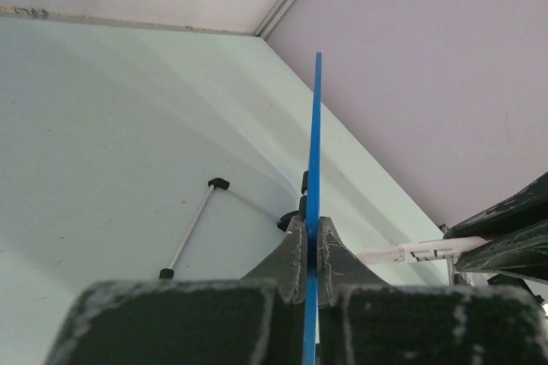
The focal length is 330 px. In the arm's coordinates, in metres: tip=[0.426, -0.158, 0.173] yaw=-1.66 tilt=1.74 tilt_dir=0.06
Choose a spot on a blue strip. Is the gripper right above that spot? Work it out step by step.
Blue strip: pixel (312, 218)
Going straight down, the gripper lands at: (155, 359)
Offset right in the picture: about -0.007 m (measured in the arm's xy plane; from this camera angle, the point appears right of the landing spot)
Offset up in the picture: about -0.007 m (measured in the arm's xy plane; from this camera angle, the point appears above the landing spot)
Picture right, in the arm's axes = (cos(yaw), sin(yaw)) = (cos(-1.66), sin(-1.66)) = (-0.089, -0.996)
Picture up, in the arm's axes = (-sin(yaw), cos(yaw)) = (0.996, -0.089)
Move = offset right * picture right + offset up * picture up = -0.007 * (-0.089, -0.996) + (-0.007) * (0.996, -0.089) = (-0.006, 0.008) m
Goal = tip + move = (0.426, -0.158) + (-0.006, 0.008) = (0.420, -0.150) m
Length of the move = sqrt((-0.006)^2 + 0.008^2) = 0.010 m
Lined up (within 0.02 m)? 0.010 < 0.02, so yes
